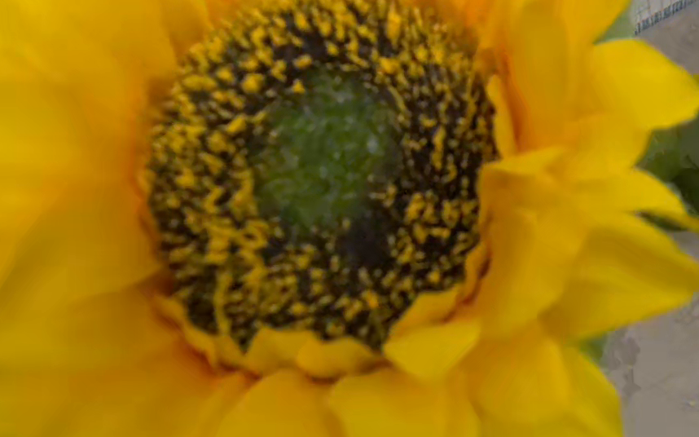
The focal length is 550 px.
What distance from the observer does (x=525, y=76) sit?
2.56 inches

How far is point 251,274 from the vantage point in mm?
74

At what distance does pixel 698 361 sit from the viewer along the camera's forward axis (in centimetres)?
33.7

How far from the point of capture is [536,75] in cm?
6.4

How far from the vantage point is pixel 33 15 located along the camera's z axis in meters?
0.07

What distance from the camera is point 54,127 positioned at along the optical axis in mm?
73

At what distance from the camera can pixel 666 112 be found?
0.188 ft
